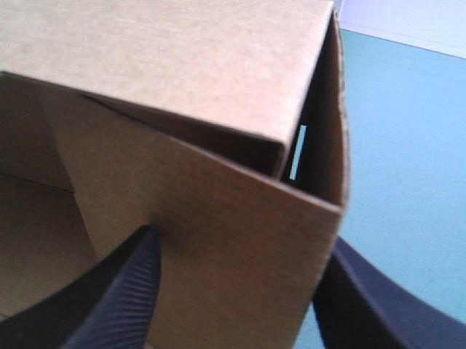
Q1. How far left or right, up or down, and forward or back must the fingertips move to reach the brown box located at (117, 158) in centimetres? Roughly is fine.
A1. 4 left; 3 up; 0 forward

